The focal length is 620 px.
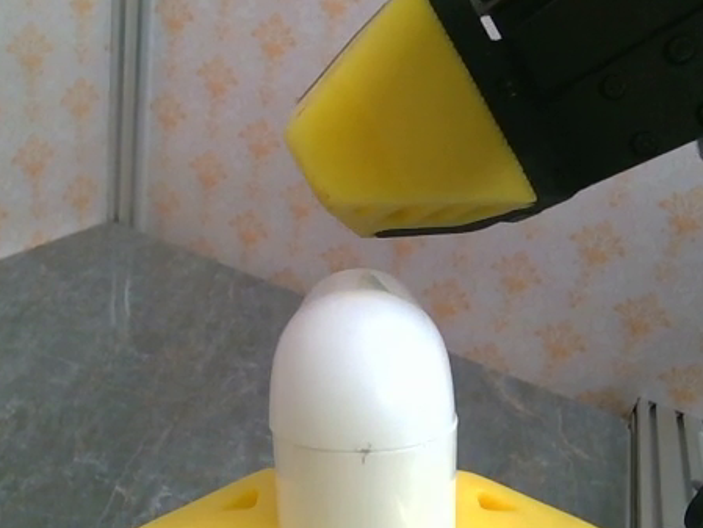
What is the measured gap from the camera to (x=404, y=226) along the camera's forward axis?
0.133 metres

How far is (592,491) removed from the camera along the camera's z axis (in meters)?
0.538

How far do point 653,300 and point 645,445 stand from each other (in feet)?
0.506

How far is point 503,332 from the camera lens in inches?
28.94

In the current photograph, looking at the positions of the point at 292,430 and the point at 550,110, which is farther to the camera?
the point at 550,110

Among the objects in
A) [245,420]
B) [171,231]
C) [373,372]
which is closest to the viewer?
[373,372]

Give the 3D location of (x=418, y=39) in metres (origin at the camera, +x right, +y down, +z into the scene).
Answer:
(0.014, -0.048, 0.132)

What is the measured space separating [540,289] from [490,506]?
0.656m

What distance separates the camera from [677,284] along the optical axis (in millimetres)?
642

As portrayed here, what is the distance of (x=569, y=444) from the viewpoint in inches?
23.37

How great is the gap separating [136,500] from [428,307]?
1.400 feet

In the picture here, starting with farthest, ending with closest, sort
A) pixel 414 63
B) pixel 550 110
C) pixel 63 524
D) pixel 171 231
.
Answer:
pixel 171 231 → pixel 63 524 → pixel 550 110 → pixel 414 63

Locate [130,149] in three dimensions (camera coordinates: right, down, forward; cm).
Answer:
(-30.0, -15.5, 84.4)

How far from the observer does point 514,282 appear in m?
0.712

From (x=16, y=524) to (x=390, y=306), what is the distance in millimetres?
435

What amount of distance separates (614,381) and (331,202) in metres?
0.680

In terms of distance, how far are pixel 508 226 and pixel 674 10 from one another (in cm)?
57.7

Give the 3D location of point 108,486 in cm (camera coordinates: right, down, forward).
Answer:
(-17.6, 16.2, 44.4)

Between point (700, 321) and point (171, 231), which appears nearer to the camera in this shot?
point (700, 321)

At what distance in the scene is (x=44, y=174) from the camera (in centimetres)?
76.4

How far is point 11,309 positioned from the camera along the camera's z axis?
62.2 cm

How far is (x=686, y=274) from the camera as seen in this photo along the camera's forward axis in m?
0.635

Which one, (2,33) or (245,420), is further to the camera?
(2,33)
